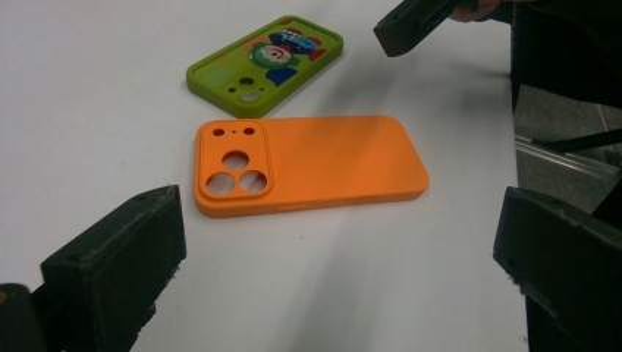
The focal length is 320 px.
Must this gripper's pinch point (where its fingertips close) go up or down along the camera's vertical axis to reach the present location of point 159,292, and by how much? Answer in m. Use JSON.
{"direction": "down", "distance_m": 0.021}

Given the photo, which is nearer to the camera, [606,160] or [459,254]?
[459,254]

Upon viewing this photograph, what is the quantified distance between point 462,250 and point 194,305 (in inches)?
6.18

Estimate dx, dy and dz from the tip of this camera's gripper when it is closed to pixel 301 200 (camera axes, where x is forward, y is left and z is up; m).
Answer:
(0.076, 0.015, -0.007)

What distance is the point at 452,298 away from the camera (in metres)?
0.175

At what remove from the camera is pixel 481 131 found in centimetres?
27.2

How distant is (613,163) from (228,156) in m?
1.969

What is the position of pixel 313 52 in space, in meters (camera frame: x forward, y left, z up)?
(0.297, -0.002, 0.116)

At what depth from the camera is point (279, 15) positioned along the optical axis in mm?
352

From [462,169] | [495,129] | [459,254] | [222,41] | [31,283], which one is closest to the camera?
[31,283]

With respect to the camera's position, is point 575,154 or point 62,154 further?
point 575,154

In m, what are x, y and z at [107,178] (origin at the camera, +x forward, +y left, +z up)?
(0.195, 0.125, -0.001)

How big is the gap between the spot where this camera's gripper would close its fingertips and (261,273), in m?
0.080

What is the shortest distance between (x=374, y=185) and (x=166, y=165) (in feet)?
0.445

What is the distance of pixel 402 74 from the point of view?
0.310 metres

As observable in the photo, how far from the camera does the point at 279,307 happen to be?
0.160 metres

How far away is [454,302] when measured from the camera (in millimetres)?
173

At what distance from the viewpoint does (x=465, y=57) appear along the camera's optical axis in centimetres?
34.7

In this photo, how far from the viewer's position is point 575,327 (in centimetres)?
6.5

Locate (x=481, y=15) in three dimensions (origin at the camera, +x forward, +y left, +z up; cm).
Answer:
(22.6, -12.2, 11.5)

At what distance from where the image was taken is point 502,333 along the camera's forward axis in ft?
0.547

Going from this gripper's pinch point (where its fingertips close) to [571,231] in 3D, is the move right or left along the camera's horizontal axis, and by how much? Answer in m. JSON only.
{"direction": "right", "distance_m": 0.045}

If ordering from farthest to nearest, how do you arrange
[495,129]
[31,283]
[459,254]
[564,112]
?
[564,112] > [495,129] > [459,254] > [31,283]

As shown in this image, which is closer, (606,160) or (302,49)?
(302,49)

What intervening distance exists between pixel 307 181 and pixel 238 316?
85 mm

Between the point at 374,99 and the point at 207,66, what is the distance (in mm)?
144

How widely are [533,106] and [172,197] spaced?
2.056 m
